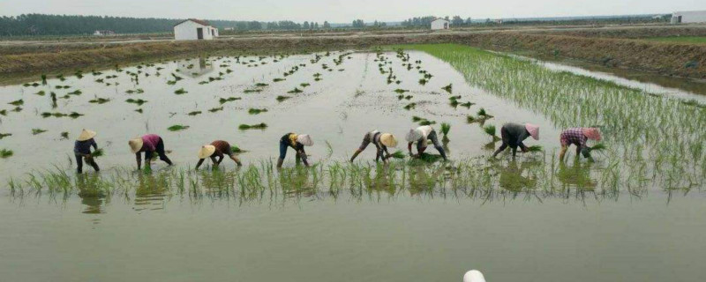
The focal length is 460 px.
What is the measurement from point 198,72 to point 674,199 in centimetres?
1883

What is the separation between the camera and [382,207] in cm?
549

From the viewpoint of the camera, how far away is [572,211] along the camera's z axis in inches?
203

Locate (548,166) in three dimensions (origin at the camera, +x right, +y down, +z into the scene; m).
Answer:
(2.84, 0.38, 6.62)

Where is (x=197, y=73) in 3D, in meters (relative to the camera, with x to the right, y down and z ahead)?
(-6.86, -2.97, 20.05)

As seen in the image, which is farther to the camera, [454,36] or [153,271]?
[454,36]

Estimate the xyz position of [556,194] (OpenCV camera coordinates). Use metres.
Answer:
(2.53, 0.66, 5.66)

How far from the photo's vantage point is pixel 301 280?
4004mm

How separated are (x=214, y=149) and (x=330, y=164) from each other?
1775 mm

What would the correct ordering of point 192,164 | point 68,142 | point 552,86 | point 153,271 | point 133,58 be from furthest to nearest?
point 133,58 > point 552,86 > point 68,142 > point 192,164 > point 153,271

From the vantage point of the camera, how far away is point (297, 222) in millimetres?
5109

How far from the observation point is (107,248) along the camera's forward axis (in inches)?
181

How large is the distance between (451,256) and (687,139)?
5.75 m

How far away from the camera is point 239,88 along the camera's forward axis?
51.2 feet

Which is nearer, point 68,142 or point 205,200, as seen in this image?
point 205,200

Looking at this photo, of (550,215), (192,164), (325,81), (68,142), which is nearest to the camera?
(550,215)

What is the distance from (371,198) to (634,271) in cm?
289

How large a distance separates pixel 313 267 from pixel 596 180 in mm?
4067

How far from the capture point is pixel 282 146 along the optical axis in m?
6.89

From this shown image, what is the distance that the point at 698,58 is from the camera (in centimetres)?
1580

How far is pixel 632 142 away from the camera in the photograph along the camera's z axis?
7555 millimetres

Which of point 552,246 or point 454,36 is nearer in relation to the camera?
point 552,246

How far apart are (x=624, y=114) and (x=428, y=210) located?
6.36 meters
